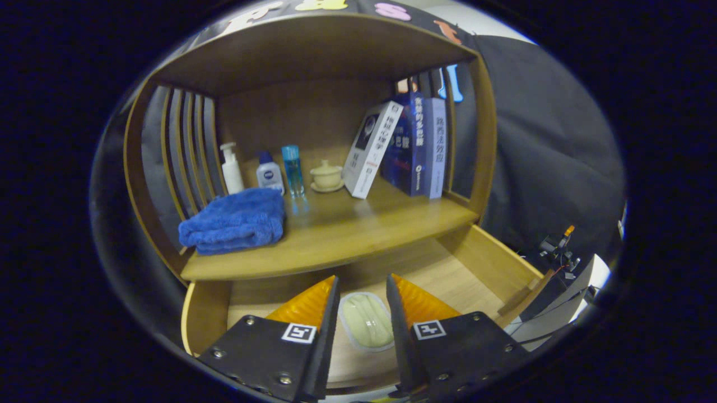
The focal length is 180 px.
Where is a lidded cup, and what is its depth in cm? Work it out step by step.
Pixel: (326, 177)
Opposite edges: (311, 176), (341, 176)
Size in pixels = 341 − 311 = 30 px
Real size ≈ 7.3 cm
Depth = focal length × real size / size in pixels = 180 × 7.3 / 30 = 43.8 cm
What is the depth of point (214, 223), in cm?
20.5
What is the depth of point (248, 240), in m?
0.228
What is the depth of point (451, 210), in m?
0.327
